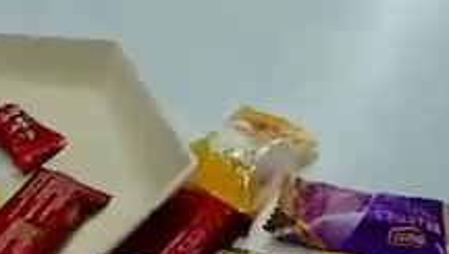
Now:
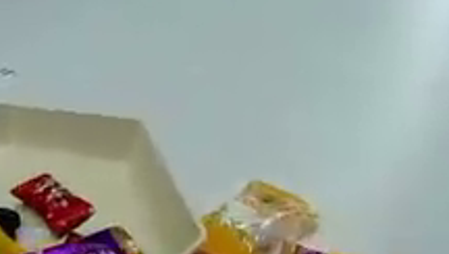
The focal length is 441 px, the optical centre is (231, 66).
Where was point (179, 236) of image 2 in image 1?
[166, 167]
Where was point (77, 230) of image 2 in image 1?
[46, 164]
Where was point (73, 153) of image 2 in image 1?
[43, 81]
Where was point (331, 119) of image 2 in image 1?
[320, 48]
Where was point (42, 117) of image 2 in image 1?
[8, 44]
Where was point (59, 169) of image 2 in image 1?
[26, 99]
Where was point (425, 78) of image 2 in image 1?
[413, 12]
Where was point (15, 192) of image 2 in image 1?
out of view
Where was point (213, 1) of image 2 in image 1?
out of view
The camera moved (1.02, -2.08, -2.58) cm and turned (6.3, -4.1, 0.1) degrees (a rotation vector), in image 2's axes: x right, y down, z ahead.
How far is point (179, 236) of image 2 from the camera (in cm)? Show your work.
Same point in image 1: (166, 167)
Lens distortion: too large to triangulate
Depth ≈ 20.7 cm
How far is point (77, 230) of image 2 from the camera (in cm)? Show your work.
Same point in image 1: (46, 164)
Lens distortion: too large to triangulate
Depth ≈ 22.0 cm
